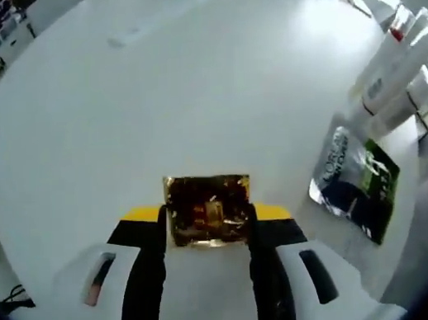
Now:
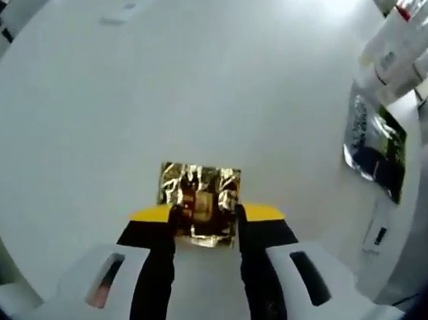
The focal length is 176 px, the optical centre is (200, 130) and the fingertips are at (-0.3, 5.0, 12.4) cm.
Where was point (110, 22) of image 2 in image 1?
[117, 43]
